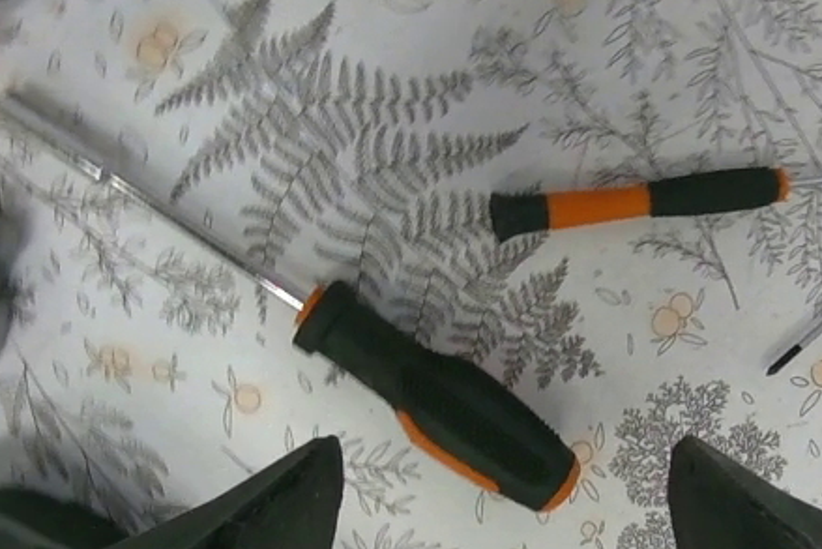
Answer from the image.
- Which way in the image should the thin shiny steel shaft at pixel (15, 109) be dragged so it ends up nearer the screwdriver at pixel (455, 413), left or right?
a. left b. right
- b
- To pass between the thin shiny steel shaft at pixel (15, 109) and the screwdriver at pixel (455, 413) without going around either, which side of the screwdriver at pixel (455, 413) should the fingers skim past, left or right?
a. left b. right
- a
